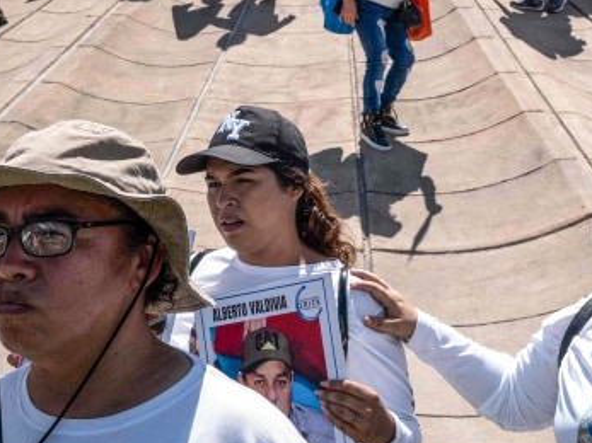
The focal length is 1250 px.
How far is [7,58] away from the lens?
35.9 feet

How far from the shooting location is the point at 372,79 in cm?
843

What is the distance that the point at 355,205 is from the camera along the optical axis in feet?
25.8

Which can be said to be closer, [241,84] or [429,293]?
[429,293]

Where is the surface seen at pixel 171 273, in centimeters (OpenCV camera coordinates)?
(-24, 10, 247)

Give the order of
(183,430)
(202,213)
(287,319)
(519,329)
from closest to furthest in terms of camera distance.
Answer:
(183,430) < (287,319) < (519,329) < (202,213)

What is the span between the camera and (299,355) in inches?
114

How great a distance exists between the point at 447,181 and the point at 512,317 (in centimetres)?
192

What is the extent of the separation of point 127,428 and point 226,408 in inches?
6.7

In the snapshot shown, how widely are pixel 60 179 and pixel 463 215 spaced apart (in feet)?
19.0

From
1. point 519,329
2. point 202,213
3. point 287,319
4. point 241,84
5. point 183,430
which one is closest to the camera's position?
point 183,430

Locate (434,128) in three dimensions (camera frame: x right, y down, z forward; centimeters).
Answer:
(101, -68, 910)

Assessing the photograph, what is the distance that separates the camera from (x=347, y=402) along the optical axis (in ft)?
9.31

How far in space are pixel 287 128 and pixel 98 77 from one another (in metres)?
6.75

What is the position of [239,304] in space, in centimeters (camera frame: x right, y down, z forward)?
(-13, 19, 292)

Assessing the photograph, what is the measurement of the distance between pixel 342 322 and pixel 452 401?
9.89ft

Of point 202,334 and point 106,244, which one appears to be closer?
point 106,244

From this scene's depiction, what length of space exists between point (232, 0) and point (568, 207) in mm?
6041

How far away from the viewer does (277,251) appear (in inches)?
135

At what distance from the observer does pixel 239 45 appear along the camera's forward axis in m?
11.1

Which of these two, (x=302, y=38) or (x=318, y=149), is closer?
(x=318, y=149)

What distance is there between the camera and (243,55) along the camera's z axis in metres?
10.8

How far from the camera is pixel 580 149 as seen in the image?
798 cm
